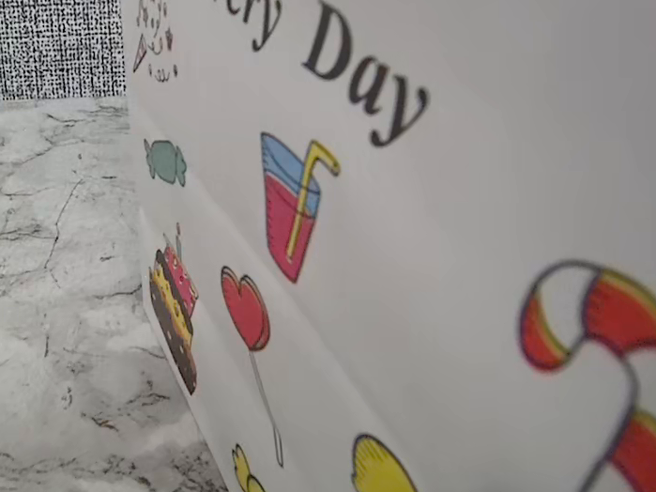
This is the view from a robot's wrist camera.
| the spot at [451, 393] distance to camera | 10cm |
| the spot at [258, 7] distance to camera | 13cm |
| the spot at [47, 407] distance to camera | 24cm |
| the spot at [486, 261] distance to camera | 9cm |
